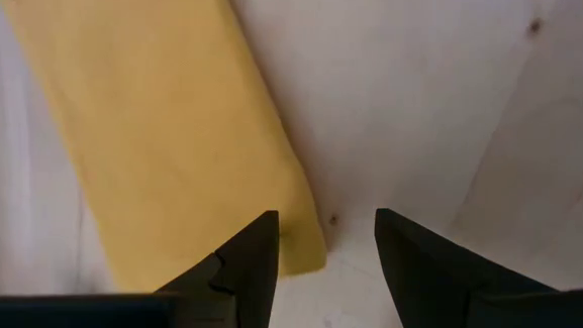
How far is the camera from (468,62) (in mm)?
103

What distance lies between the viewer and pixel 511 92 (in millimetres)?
100

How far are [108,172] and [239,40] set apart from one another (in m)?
0.103

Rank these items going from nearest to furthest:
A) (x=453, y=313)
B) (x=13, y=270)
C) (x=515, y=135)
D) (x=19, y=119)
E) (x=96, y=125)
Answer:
1. (x=453, y=313)
2. (x=515, y=135)
3. (x=96, y=125)
4. (x=19, y=119)
5. (x=13, y=270)

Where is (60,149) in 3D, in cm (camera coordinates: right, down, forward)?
(-14.1, -0.9, 19.9)

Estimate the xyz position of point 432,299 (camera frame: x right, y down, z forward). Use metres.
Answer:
(0.031, 0.029, 0.070)

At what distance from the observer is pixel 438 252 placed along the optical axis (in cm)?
7.3

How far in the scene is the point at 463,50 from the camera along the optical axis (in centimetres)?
10.3

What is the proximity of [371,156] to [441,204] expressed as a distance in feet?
0.097

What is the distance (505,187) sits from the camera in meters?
0.106

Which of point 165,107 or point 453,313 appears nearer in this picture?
point 453,313

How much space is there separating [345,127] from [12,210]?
25.4 centimetres

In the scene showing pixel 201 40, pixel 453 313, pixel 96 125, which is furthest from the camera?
pixel 96 125

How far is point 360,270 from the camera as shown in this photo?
134 mm

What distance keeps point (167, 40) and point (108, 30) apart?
1.50 inches

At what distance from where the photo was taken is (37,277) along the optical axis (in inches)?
9.47

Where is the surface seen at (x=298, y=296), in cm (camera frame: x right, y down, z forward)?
(0.3, 6.0, 14.9)

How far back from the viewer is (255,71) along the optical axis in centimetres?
13.1

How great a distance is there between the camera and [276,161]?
0.129 m

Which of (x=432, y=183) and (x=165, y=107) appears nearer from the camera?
(x=432, y=183)

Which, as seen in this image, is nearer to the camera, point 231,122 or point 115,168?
point 231,122

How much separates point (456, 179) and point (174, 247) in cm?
13.0

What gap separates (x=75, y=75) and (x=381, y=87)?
0.156 meters
